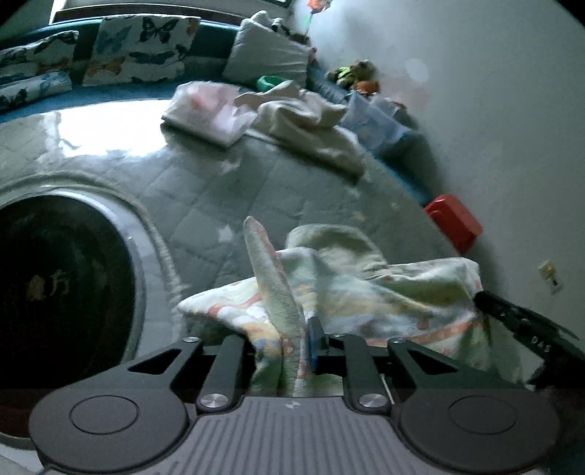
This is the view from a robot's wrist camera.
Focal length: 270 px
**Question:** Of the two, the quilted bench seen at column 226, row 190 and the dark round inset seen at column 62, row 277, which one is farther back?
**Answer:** The quilted bench

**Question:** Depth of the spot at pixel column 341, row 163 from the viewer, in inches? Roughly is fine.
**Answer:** Approx. 17 inches

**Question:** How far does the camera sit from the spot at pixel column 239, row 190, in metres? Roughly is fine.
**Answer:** Approx. 0.30 metres

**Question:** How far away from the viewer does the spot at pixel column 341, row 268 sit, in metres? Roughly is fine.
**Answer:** Approx. 0.26 metres

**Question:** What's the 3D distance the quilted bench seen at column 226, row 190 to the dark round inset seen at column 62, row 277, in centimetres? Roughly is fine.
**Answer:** Approx. 20 centimetres

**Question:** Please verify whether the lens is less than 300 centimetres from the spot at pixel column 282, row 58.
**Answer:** Yep

